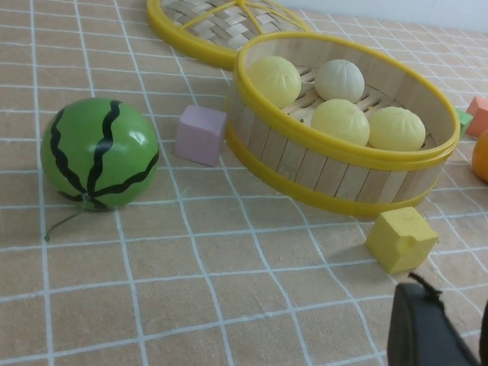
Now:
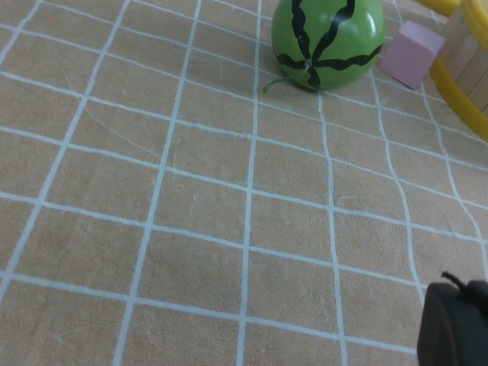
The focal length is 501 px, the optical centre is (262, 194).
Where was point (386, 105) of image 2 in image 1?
[187, 195]
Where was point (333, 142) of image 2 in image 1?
[136, 260]
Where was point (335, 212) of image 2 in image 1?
[147, 341]
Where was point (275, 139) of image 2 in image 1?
[72, 283]
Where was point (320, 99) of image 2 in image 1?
[117, 214]
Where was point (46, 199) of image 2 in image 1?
out of view
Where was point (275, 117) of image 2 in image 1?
[70, 256]
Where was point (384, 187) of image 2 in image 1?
[194, 290]
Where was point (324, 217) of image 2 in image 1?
[136, 351]
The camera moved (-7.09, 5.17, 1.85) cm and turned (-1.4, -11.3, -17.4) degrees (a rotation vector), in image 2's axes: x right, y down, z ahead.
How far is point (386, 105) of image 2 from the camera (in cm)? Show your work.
Same point in image 1: (187, 195)
Lens distortion: small
Without the rotation = (187, 195) rotated by (1.4, 11.3, 17.4) degrees = (290, 176)
Shift in x = 290 - 386 = -96 px
Pixels from centre = 290 - 262 = 28 px
Depth = (focal length * move right - pixels from centre * move ahead) / shift = (501 * (-7.09) - 28 * 1.85) / (-96) = (-3552.09 - 51.8) / (-96) = -3603.89 / (-96) = 37.5 cm
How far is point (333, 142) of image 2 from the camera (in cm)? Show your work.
Same point in image 1: (136, 260)
Lens distortion: small
Without the rotation = (136, 260) rotated by (1.4, 11.3, 17.4) degrees = (225, 221)
Shift in x = 225 - 333 = -108 px
Pixels from centre = 225 - 262 = -37 px
Depth = (focal length * move right - pixels from centre * move ahead) / shift = (501 * (-7.09) - (-37) * 1.85) / (-108) = (-3552.09 - (-68.45)) / (-108) = -3483.64 / (-108) = 32.3 cm
